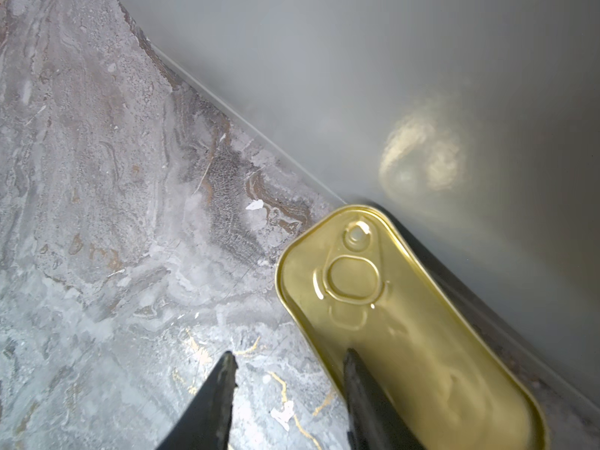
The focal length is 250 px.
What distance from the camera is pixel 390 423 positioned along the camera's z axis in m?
0.06

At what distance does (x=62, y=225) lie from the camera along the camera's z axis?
0.20 metres

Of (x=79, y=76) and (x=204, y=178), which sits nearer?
(x=204, y=178)

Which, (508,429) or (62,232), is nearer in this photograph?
(508,429)

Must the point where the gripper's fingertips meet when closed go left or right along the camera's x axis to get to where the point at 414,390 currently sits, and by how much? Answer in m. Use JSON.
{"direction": "right", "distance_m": 0.047}

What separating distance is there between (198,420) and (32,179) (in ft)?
0.96

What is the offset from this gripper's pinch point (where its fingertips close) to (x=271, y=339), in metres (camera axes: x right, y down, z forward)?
(-0.012, 0.016, 0.057)

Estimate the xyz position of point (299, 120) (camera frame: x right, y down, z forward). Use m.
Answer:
(-0.001, -0.040, 0.102)

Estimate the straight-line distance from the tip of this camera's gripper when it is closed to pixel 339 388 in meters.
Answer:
0.02

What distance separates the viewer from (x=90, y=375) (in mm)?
168

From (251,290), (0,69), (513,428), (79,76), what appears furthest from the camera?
(0,69)

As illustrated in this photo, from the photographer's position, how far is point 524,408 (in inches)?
3.41

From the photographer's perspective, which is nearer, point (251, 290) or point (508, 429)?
point (508, 429)

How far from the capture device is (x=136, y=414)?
15.6 cm

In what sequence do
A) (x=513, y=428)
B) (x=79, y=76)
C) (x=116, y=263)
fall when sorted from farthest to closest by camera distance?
(x=79, y=76) → (x=116, y=263) → (x=513, y=428)

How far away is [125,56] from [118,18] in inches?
2.27

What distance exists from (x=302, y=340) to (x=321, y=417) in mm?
37

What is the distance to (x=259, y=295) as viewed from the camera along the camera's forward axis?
0.524 feet

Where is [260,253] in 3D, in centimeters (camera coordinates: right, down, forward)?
(-2.7, 1.8, 16.6)

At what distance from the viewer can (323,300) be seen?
106 millimetres

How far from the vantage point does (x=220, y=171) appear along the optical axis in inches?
7.34

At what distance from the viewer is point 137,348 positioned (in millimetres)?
166

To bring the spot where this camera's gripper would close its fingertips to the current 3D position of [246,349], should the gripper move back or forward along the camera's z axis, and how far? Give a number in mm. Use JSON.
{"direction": "forward", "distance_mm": 58}

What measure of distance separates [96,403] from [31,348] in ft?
0.24

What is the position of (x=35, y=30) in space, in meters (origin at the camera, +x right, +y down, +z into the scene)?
(-0.322, -0.222, 0.285)

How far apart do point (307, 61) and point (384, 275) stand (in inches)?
3.04

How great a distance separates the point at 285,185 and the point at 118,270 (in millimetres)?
139
